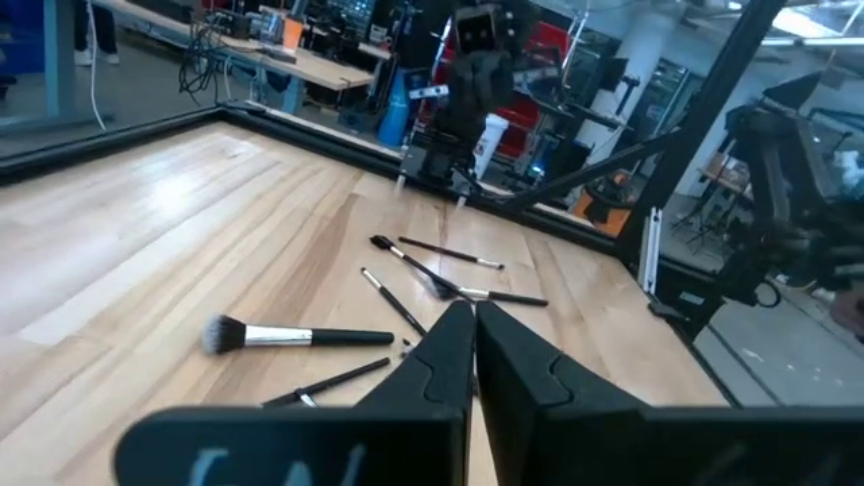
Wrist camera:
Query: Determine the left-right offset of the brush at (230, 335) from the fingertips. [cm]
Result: 15.0 centimeters to the left, roughly.
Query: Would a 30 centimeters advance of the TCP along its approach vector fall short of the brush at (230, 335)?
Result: no
